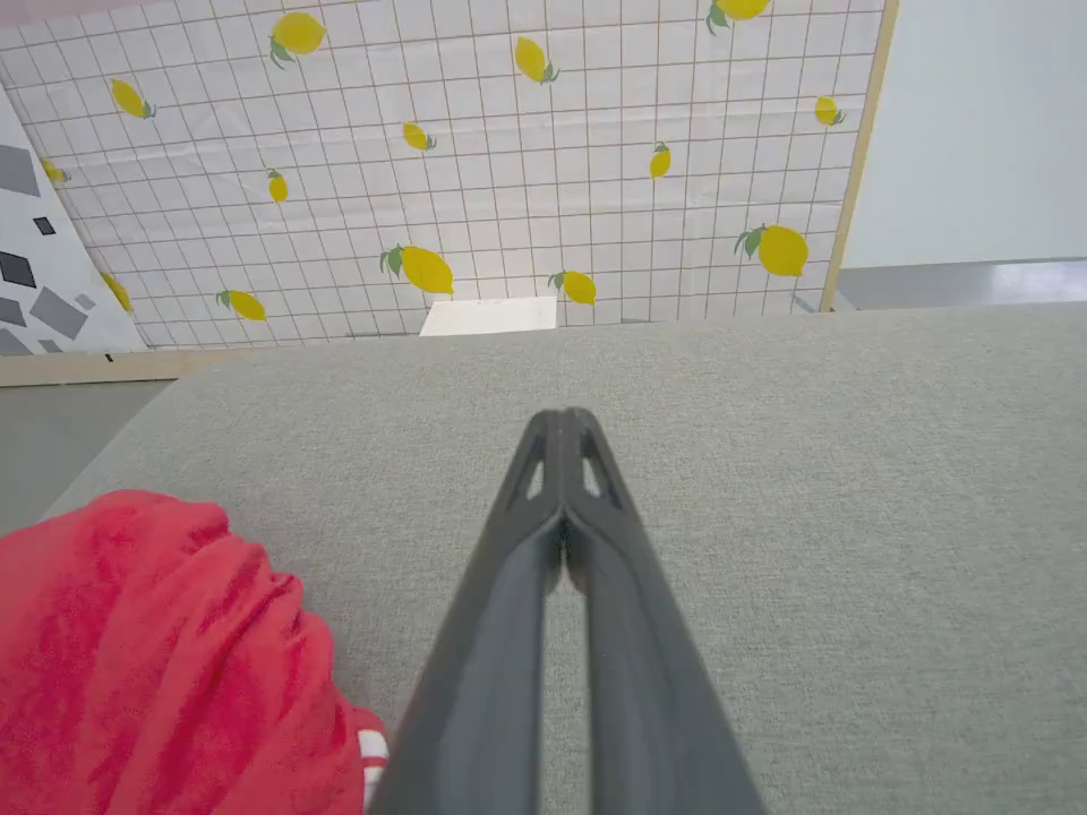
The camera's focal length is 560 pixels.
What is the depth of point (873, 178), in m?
1.018
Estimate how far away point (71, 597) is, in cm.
20.8
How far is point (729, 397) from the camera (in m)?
0.352
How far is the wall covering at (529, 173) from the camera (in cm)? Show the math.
Real size ~ 125.0 cm
Opposite edges: (52, 173), (847, 173)
Size in the image = 847 - 52 = 795 px
Depth = focal length * real size / size in the image = 560 * 125.0 / 795 = 88.1 cm
